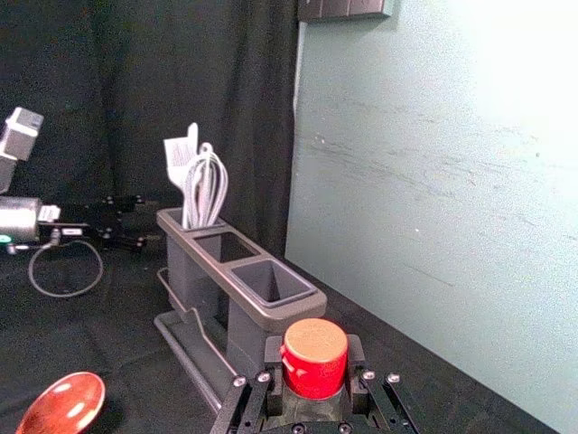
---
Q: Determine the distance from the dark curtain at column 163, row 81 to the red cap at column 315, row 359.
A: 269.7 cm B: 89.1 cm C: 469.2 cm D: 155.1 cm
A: B
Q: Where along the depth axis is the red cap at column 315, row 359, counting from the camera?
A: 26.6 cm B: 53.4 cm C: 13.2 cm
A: C
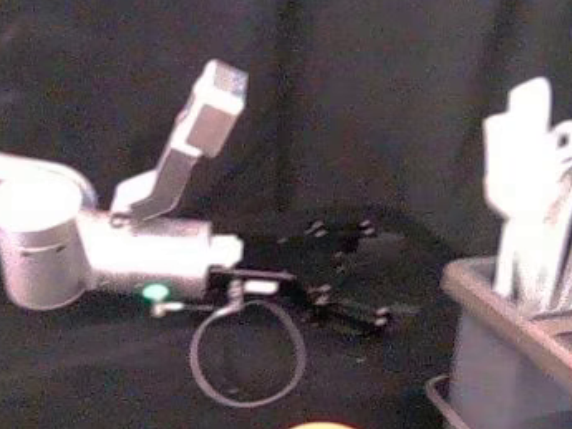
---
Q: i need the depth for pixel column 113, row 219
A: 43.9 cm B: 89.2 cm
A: A
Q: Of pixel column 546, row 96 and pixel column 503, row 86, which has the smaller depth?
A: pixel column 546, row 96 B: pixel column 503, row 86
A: A
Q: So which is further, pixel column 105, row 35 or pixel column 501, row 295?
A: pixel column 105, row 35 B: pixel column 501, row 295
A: A
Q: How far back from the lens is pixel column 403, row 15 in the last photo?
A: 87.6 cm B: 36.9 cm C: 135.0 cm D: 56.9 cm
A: A
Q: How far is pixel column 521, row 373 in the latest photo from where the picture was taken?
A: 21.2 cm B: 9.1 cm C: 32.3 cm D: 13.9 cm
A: C
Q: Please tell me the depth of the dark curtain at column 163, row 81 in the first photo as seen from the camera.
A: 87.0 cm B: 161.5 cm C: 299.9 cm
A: A
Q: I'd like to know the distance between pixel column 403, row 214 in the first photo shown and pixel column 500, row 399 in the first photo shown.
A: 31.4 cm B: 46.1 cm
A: B
